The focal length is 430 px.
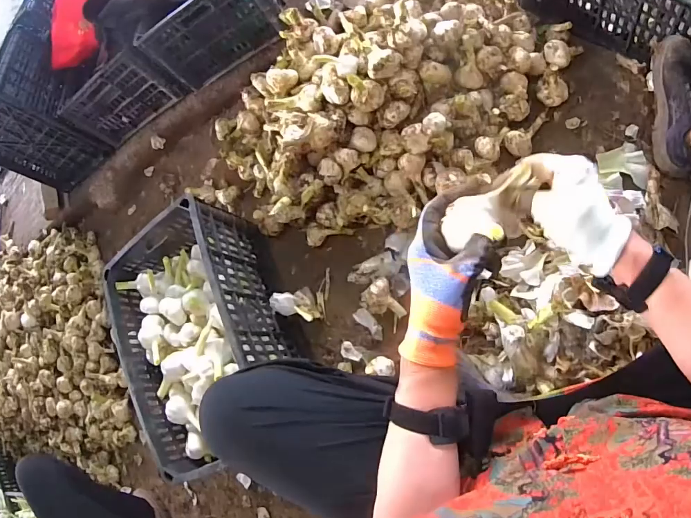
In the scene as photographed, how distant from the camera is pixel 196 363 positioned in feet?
2.17

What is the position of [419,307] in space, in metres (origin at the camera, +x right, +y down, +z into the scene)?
(0.066, 0.044, 0.379)

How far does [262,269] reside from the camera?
33.18 inches

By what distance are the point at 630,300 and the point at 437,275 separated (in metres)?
0.18

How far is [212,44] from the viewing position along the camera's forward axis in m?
0.80

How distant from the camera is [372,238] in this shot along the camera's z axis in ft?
2.60

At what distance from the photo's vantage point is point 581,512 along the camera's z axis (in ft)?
0.66

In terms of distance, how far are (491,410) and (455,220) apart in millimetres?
194

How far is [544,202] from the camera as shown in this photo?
1.103 ft

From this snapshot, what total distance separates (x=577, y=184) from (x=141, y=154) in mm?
1048

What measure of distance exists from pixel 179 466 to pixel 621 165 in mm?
976

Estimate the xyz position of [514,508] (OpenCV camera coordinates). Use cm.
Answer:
(10.2, 17.1, 23.5)

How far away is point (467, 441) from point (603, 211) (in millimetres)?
259

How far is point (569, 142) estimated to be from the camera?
669mm

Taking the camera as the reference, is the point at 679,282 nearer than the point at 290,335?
Yes

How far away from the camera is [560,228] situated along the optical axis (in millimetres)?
324

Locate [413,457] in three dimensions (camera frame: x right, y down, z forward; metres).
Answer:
(0.052, 0.178, 0.350)

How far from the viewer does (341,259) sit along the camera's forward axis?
803 millimetres

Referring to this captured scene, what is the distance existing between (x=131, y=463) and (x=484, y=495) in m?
1.09
